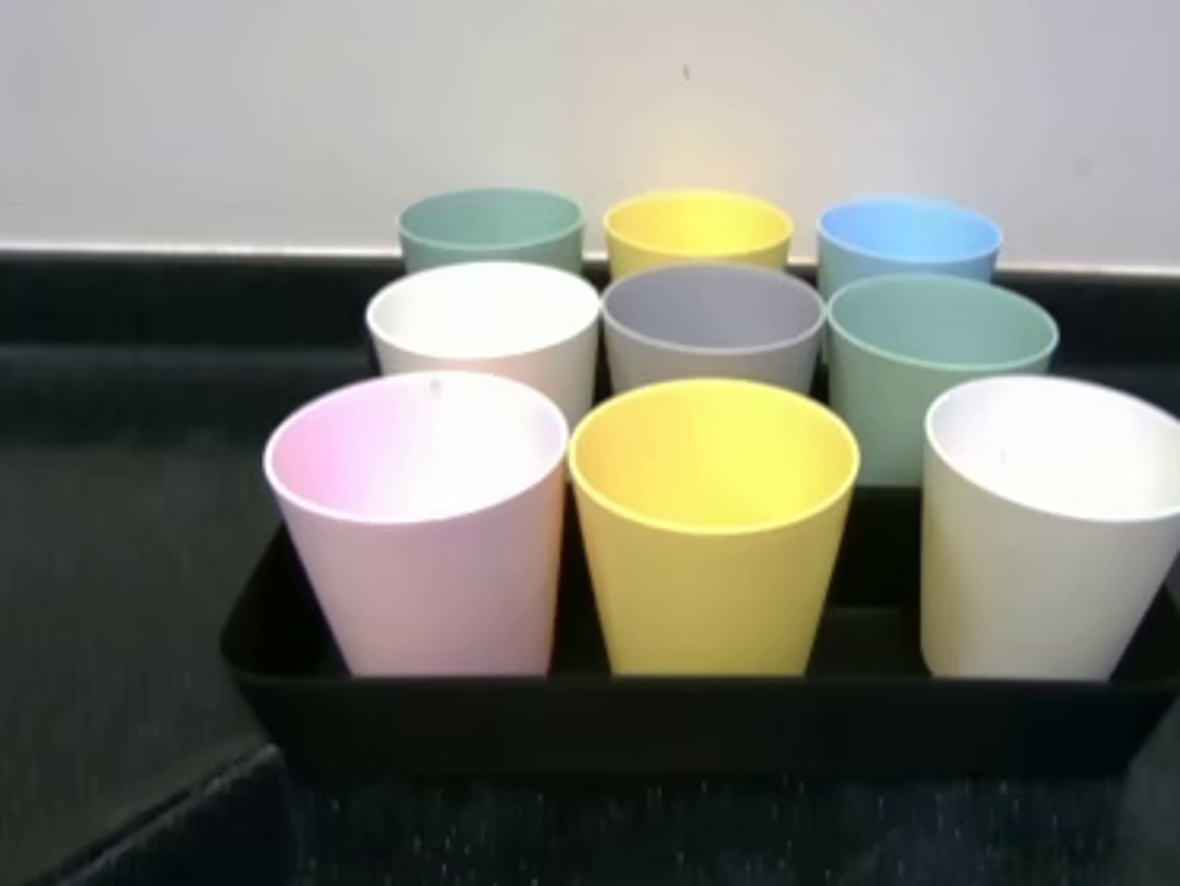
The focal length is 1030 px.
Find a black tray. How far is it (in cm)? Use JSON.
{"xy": [862, 719], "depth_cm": 26.5}
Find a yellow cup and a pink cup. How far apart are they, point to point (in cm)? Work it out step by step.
Yellow cup: pixel (716, 460), depth ≈ 29.7 cm
Pink cup: pixel (412, 466), depth ≈ 28.6 cm
Offset in the image plane ≈ 8.5 cm
Depth offset = 29.7 − 28.6 = 1.1 cm
Straight-line distance = √(offset in the image plane² + depth offset²) = √(8.5² + 1.1²) = 8.6 cm
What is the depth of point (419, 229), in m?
0.41
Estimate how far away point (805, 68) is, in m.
0.43
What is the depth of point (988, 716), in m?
0.27
